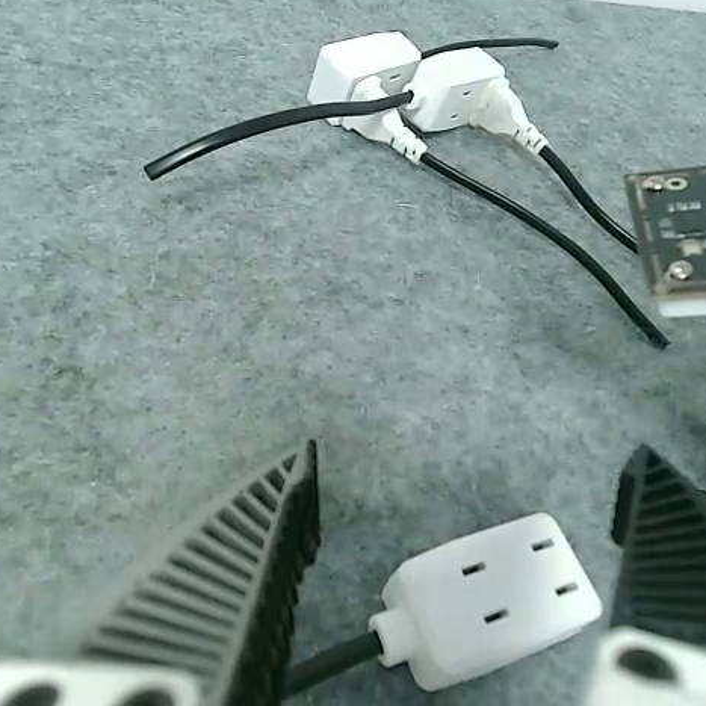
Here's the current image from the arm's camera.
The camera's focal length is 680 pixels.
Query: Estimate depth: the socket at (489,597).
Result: The socket at (489,597) sits about 16.7 centimeters away.
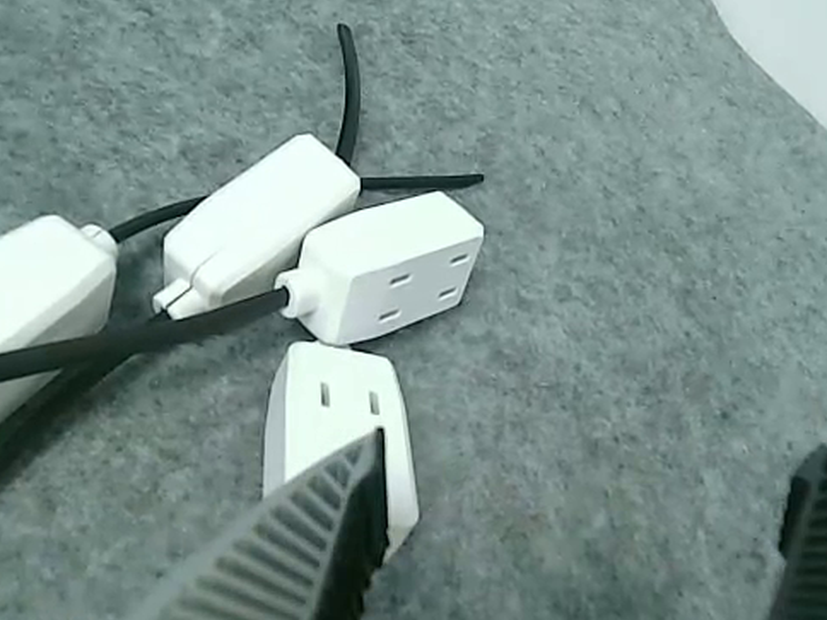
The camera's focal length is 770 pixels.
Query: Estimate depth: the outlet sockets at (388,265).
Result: The outlet sockets at (388,265) sits about 18.4 centimeters away.
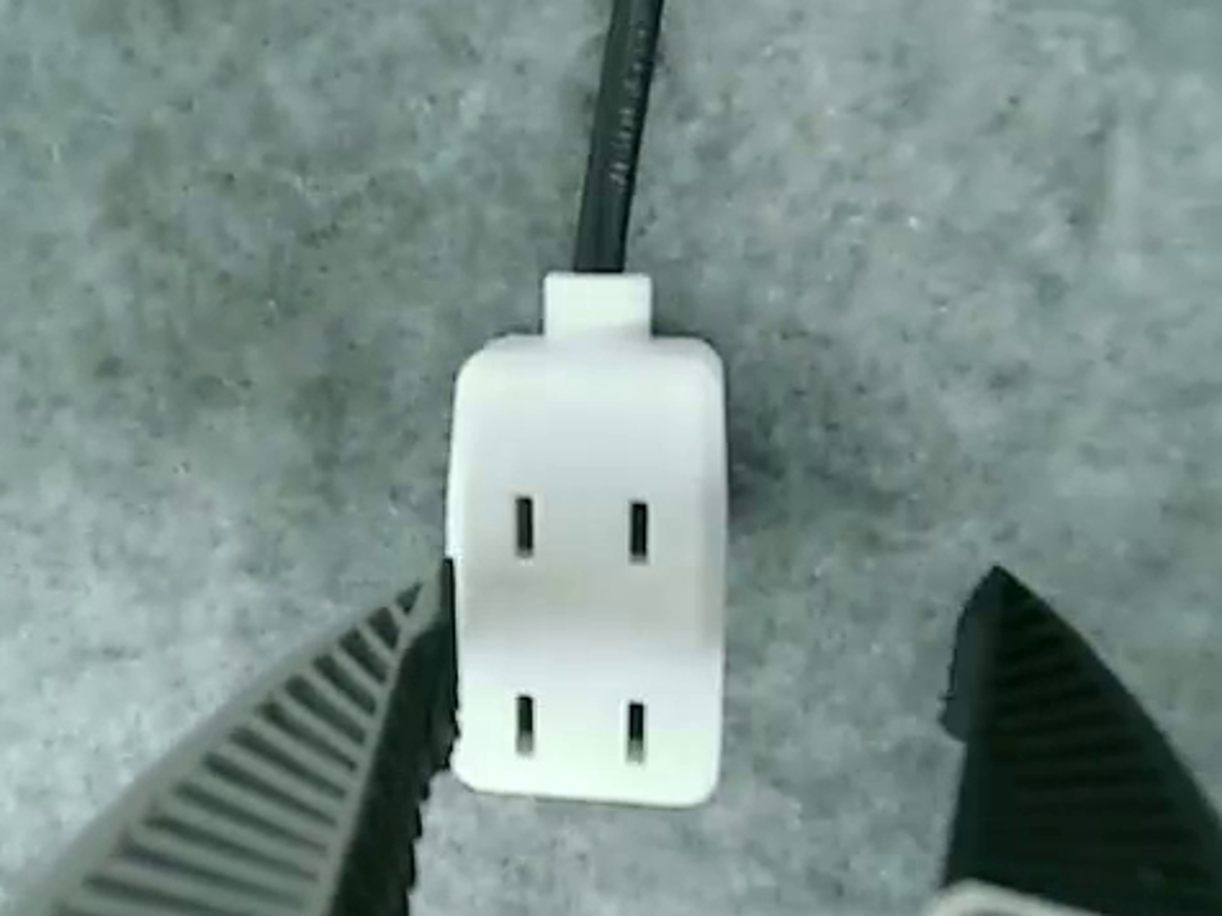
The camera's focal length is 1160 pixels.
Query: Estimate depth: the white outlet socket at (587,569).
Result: The white outlet socket at (587,569) sits about 12.4 centimeters away.
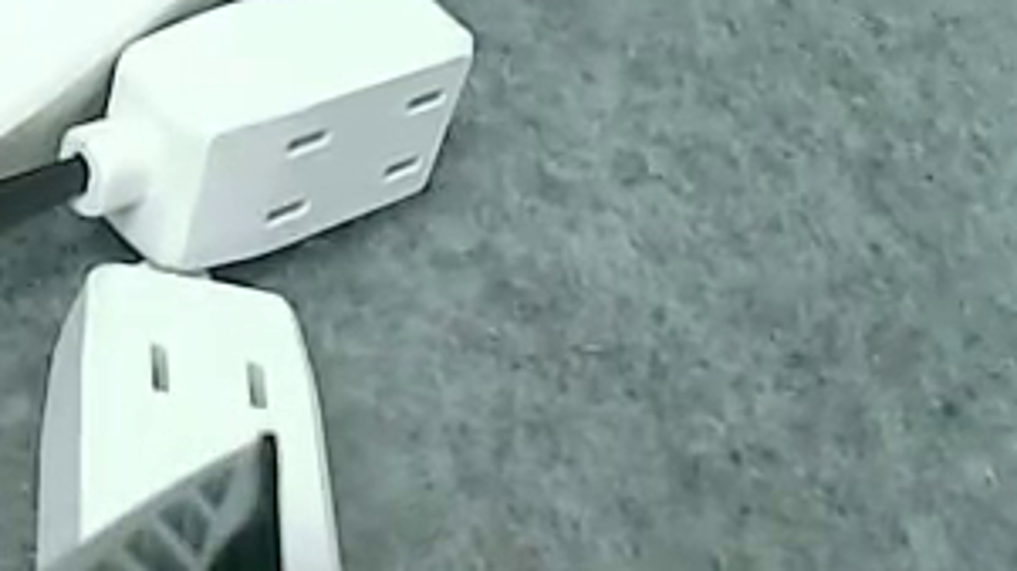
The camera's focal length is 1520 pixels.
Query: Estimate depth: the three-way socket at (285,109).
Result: The three-way socket at (285,109) sits about 18.3 centimeters away.
